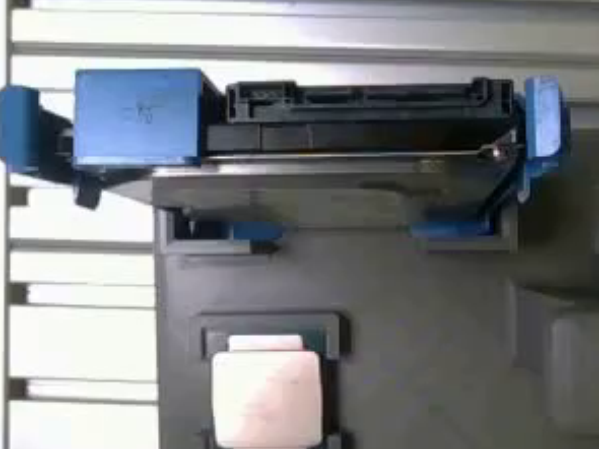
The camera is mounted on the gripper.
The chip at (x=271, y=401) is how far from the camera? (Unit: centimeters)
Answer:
I'd estimate 30.6 cm.
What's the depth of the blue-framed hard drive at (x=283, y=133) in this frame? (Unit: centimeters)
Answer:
The blue-framed hard drive at (x=283, y=133) sits about 17.3 cm away.
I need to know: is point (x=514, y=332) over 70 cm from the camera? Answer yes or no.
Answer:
no
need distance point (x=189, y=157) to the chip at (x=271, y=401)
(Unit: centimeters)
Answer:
About 16.0 cm apart.
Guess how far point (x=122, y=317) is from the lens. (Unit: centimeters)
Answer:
It's 33.8 cm away.
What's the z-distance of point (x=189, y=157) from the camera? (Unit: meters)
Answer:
0.169 m from the camera.
